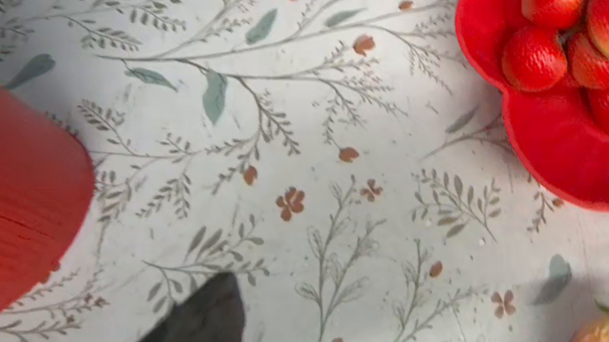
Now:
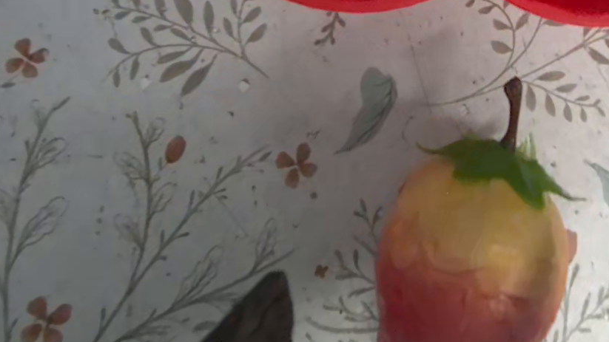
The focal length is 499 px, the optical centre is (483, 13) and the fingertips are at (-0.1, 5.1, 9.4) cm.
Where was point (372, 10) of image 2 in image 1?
[589, 208]
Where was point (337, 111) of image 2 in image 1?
[533, 276]
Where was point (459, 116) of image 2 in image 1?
out of view
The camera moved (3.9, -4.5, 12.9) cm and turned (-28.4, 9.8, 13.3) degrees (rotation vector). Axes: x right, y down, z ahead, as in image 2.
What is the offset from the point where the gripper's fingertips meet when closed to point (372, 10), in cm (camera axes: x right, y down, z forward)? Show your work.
Match in image 1: (589, 208)
Lens distortion: small
With the camera's turn undone = (589, 208) rotated by (28.4, -9.8, -13.3) degrees = (509, -66)
Parallax in x = 509 - 372 = 137 px
Pixels from centre = 509 - 483 = 26 px
Depth = (focal length * move right - pixels from centre * move ahead) / parallax = (499 * 3.9 - 26 * 12.9) / 137 = (1946.1 - 335.4) / 137 = 1610.7 / 137 = 11.8 cm
Right of the camera = (x - centre x) * depth / focal length = (372 - 483) * 11.8 / 499 = -2.6 cm
Down from the camera = (y - centre y) * depth / focal length = (10 - 13) * 11.8 / 499 = -0.1 cm
Offset = (right, down, depth) - fingertips = (-2.6, -0.1, 11.8) - (-0.1, 5.1, 9.4) = (-2.5, -5.2, 2.4) cm
Between the fingers? no
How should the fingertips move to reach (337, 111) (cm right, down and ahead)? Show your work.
Match in image 1: (533, 276)
Lens distortion: small
With the camera's turn undone = (533, 276) rotated by (28.4, -9.8, -13.3) degrees = (471, 2)
Parallax in x = 471 - 337 = 134 px
Pixels from centre = 471 - 483 = -12 px
Depth = (focal length * move right - pixels from centre * move ahead) / parallax = (499 * 3.9 - (-12) * 12.9) / 134 = (1946.1 - (-154.8)) / 134 = 2100.9 / 134 = 15.7 cm
Right of the camera ≈ -4.6 cm
Down from the camera ≈ 2.9 cm
Offset = (right, down, depth) - fingertips = (-4.6, 2.9, 15.7) - (-0.1, 5.1, 9.4) = (-4.5, -2.2, 6.3) cm
Between the fingers? no
